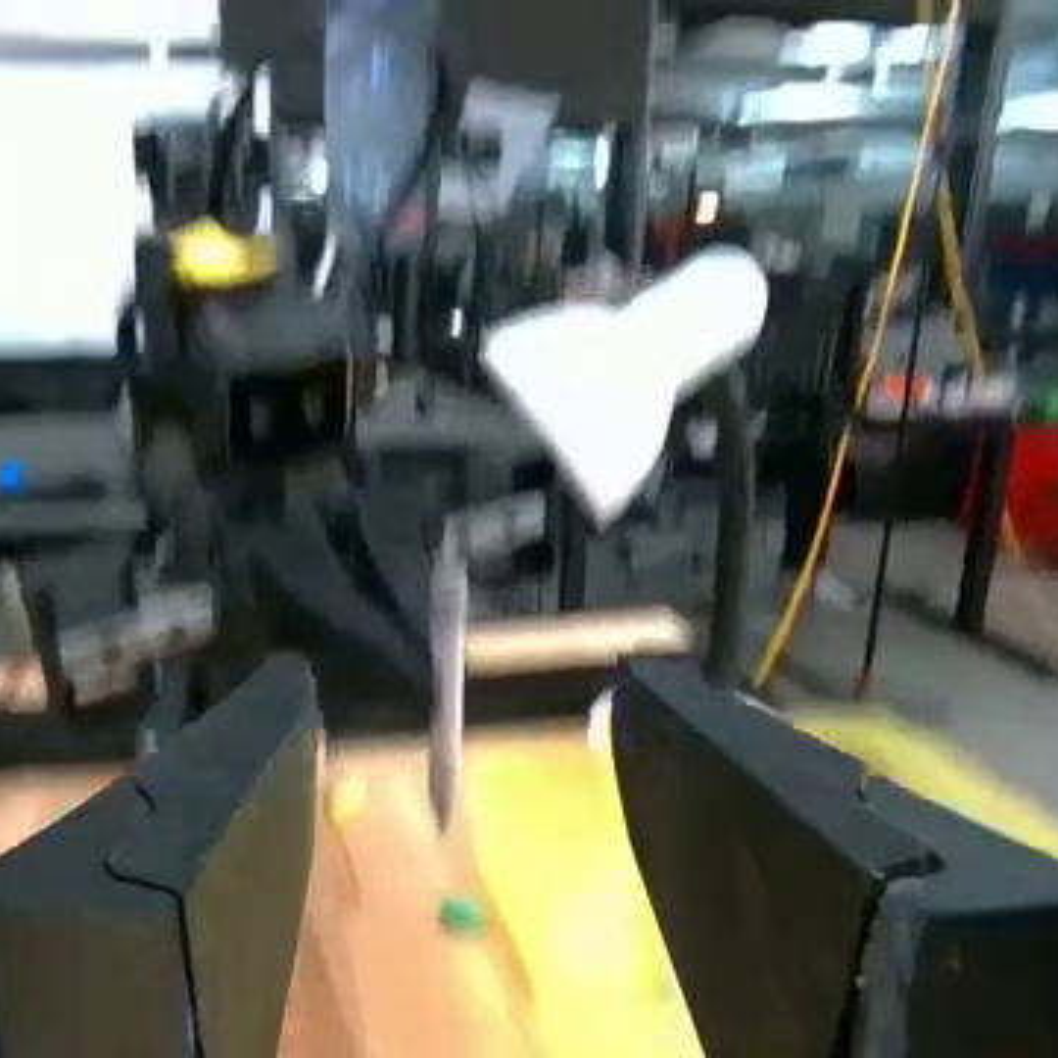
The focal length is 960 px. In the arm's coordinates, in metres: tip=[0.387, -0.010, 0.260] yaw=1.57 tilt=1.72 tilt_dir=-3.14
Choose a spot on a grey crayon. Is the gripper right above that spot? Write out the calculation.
Grey crayon: at (442, 692)
Going straight down, the gripper lands: below the image
Gap right in the image ≈ 0.004 m
Gap up in the image ≈ 0.137 m
Image right, in the arm's axes = (cos(yaw), sin(yaw)) = (cos(1.57), sin(1.57)) = (0.001, 1.000)
Image up, in the arm's axes = (-sin(yaw), cos(yaw)) = (-1.000, 0.001)
Move = gap right × image right + gap up × image up = 0.004 × (0.001, 1.000) + 0.137 × (-1.000, 0.001) = (-0.137, 0.004) m
New position = tip + move = (0.387, -0.010) + (-0.137, 0.004) = (0.250, -0.006) m
Length of the move = √((-0.137)² + 0.004²) = 0.137 m
Lined up (within 0.02 m)? 0.137 ≥ 0.02, so no
